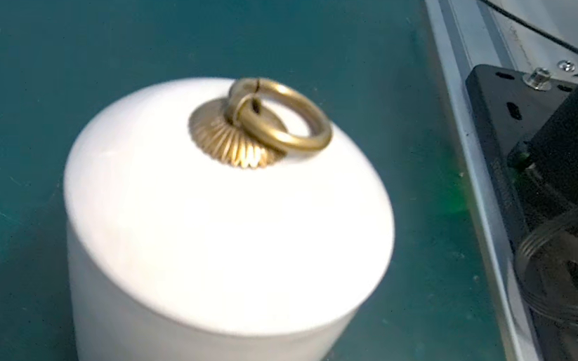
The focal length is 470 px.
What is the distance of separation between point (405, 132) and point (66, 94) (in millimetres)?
180

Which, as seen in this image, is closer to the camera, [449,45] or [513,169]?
[513,169]

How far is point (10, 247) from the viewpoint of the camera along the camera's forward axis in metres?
0.157

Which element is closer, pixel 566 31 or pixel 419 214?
pixel 419 214

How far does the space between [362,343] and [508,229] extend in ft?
0.333

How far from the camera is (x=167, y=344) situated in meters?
0.091

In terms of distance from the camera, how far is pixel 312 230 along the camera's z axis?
0.333ft

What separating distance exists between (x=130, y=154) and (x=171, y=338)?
0.038 metres

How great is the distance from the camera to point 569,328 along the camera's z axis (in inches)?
8.12

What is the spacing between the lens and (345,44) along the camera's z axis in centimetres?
32.9

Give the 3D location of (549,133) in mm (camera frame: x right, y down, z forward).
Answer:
(108, -17, 256)

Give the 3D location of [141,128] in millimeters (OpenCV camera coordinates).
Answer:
(-33, -11, 103)

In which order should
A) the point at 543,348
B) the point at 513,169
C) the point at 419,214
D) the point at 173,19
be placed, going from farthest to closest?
the point at 173,19
the point at 513,169
the point at 419,214
the point at 543,348

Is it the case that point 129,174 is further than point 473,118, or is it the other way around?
point 473,118

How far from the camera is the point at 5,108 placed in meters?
0.204

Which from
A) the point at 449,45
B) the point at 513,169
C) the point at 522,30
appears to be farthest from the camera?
the point at 522,30

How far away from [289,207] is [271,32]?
0.236m

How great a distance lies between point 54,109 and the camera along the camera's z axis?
0.214 meters

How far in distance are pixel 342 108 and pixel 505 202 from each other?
8.7cm

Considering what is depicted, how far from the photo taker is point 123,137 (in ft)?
0.331

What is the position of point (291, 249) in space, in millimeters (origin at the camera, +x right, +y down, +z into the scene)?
(-1, 13, 98)

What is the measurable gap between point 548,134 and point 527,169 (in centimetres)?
1.6

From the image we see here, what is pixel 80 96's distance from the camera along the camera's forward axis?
22.6 cm
